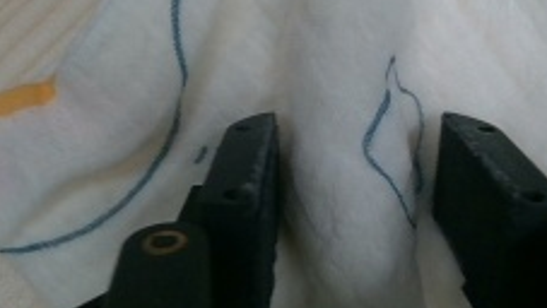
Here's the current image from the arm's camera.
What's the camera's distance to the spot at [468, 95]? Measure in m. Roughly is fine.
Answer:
around 0.10 m
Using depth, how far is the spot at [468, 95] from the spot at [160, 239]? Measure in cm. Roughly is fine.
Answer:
around 6 cm
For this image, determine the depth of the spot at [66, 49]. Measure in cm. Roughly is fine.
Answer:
around 12 cm
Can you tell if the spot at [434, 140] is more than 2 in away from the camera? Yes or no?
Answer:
yes
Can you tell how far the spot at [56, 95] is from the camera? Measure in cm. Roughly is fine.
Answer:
around 10 cm
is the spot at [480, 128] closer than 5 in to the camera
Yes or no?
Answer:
yes
